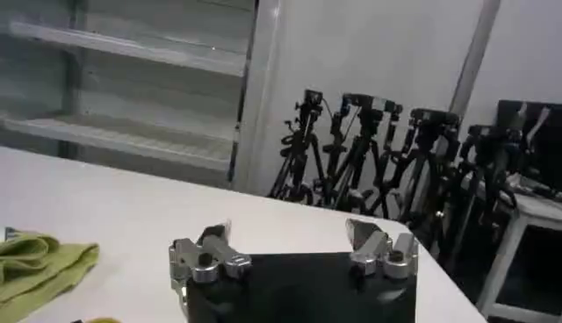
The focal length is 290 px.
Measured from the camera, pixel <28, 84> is 1.22 m away.
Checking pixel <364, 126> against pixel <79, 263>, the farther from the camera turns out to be pixel <364, 126>.
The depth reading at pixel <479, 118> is 1.63 m.
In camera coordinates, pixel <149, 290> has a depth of 0.34 m.
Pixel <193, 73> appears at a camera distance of 1.42 m.
